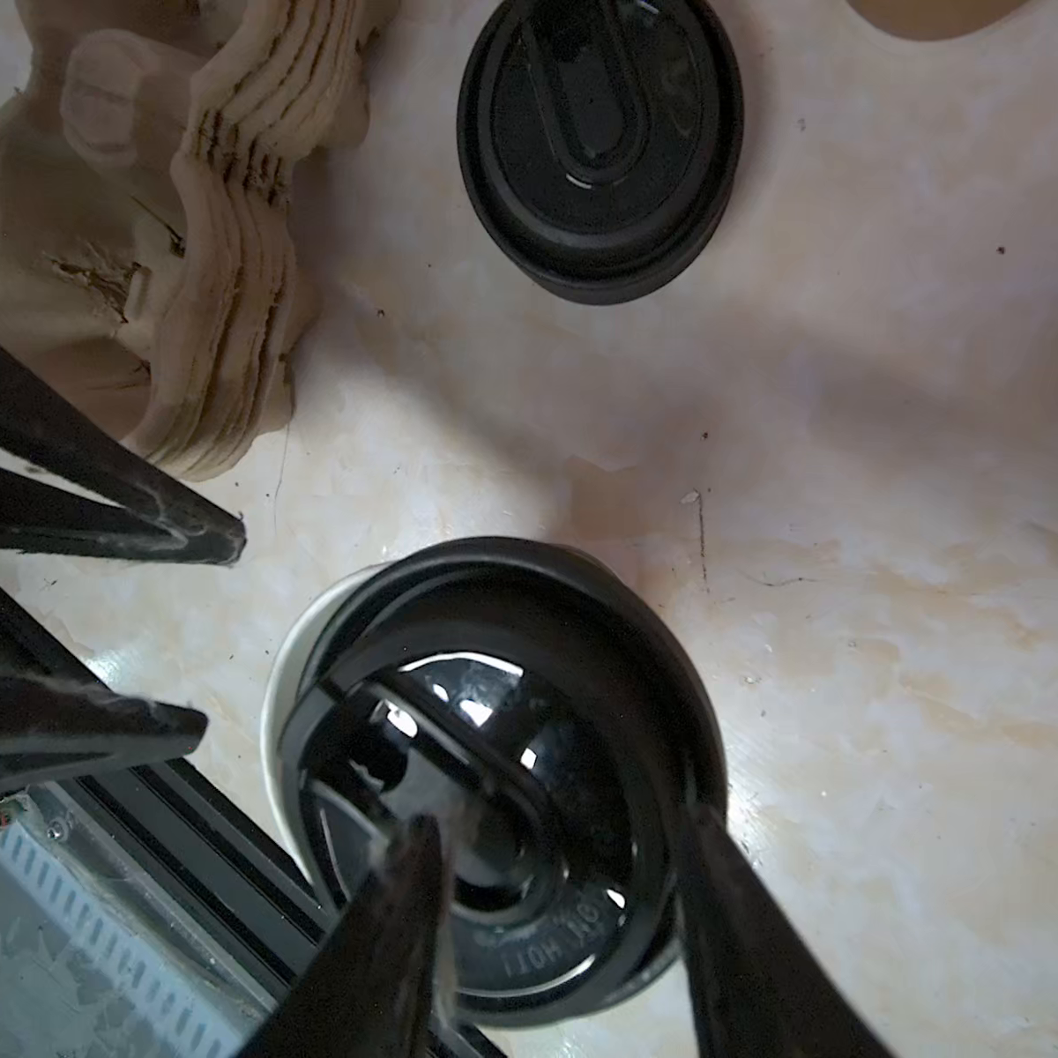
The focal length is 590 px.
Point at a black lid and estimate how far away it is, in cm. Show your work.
Pixel: (600, 104)
Opposite edges: (459, 152), (739, 152)
Apparent size = 739 - 459 = 280 px
Real size: about 8.6 cm
Depth = focal length * real size / apparent size = 590 * 8.6 / 280 = 18.1 cm
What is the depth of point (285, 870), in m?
0.28
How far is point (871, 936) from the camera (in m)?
0.21
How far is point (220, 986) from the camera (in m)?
0.30
